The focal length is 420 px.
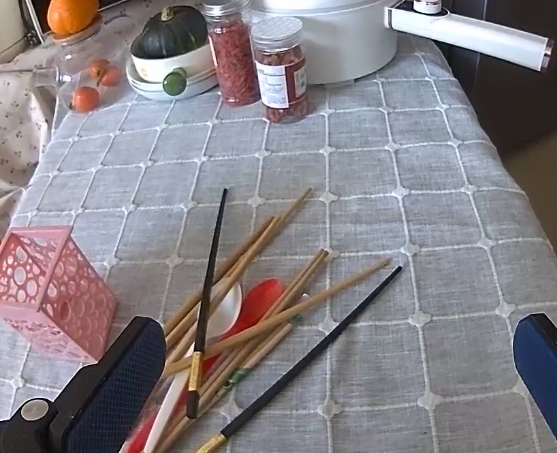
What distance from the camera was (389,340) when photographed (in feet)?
0.99

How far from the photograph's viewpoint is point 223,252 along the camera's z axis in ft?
1.26

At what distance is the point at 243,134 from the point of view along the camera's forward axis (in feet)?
1.62

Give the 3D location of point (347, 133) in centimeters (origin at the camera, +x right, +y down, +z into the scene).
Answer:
(7.7, -10.5, 46.4)

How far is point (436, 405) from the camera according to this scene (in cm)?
25.9

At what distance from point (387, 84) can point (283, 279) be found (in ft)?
1.03

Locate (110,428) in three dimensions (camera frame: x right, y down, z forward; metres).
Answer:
(-0.038, 0.044, 0.080)

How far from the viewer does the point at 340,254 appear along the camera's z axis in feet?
1.19

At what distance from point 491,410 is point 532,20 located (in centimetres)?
62.2

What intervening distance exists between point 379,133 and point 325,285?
205 mm

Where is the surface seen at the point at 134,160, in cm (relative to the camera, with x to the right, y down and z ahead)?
(-17.8, -7.8, 49.1)

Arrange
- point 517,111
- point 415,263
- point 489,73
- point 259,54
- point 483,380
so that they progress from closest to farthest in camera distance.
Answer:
point 483,380 < point 415,263 < point 259,54 < point 489,73 < point 517,111

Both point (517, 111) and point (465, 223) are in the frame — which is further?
point (517, 111)

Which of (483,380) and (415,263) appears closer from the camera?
(483,380)

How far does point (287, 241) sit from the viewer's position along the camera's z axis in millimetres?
383

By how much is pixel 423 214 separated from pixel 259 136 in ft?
0.70

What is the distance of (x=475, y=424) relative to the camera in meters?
0.24

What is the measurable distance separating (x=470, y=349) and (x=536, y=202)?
0.58 meters

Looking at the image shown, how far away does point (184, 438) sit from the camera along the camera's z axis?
0.28m

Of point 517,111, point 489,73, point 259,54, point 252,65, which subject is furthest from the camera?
point 517,111

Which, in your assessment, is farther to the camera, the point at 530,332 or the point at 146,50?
the point at 146,50

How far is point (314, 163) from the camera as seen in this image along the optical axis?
1.453ft

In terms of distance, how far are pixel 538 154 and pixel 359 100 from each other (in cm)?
55.6
